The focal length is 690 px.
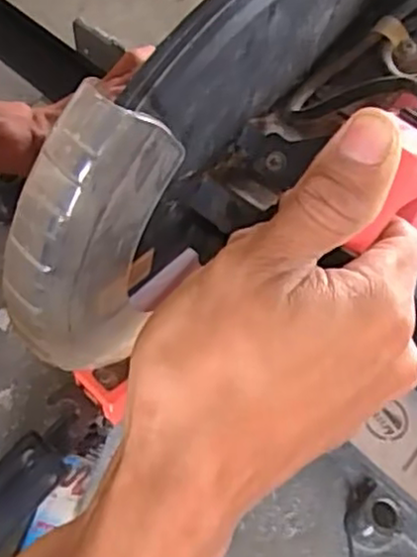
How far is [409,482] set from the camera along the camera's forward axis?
18.24 inches

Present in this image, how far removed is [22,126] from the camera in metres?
0.47

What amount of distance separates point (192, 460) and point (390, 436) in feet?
0.94

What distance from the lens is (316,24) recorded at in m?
0.34

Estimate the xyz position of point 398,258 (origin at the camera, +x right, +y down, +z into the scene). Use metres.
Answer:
(0.063, -0.008, 0.242)

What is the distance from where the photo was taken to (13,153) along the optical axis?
45.1 centimetres

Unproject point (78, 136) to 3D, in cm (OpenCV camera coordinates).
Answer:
(-5.2, -5.6, 26.7)

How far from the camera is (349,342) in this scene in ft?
0.73

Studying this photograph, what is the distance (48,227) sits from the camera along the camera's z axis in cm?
28.3

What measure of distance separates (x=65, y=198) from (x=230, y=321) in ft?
0.33

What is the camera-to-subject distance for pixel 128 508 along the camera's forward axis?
0.719 feet

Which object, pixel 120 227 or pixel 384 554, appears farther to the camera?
pixel 384 554

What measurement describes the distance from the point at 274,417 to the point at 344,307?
0.128 ft

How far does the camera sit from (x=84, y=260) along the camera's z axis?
0.992 ft

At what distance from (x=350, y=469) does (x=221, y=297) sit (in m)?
0.32

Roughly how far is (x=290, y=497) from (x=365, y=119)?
1.212ft

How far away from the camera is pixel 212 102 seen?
30.9 centimetres

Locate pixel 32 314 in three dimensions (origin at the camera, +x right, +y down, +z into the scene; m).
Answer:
(-0.081, 0.016, 0.319)

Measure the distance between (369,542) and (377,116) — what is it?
36.7 centimetres
